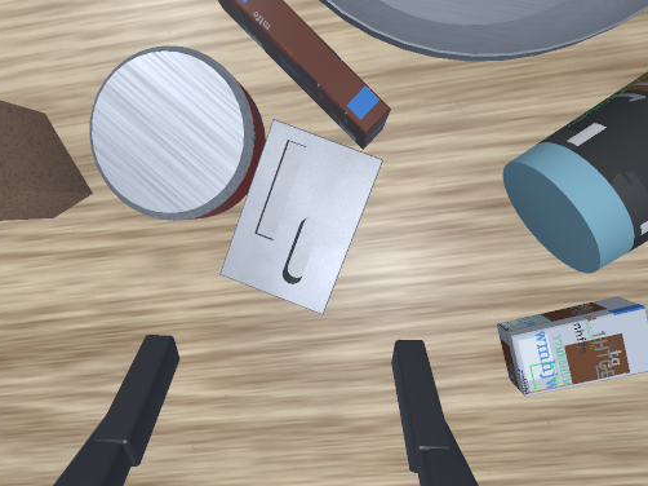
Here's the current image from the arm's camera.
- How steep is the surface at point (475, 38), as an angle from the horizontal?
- 27°
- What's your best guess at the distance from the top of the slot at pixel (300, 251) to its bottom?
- 1.6 centimetres
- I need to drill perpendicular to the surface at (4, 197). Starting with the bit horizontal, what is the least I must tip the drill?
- 0°
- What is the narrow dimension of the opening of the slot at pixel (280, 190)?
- 0.9 centimetres
